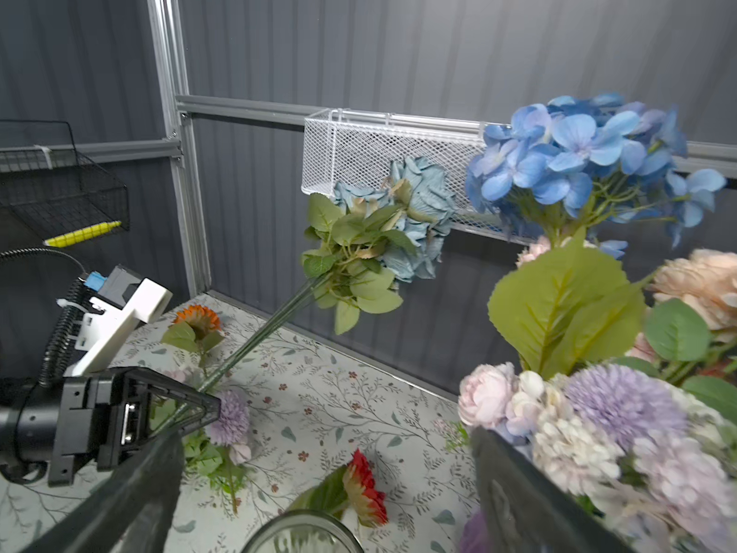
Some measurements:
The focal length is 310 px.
Does the red daisy at <365, 489> sit right of your fingertips? -> yes
If the robot picked up the lilac flower at <230, 411>, which horizontal direction would it need to carry it to reach the red daisy at <365, 489>? -> right
So the gripper's too close to the red daisy at <365, 489> — which way should it move in the image, up or down? -> up
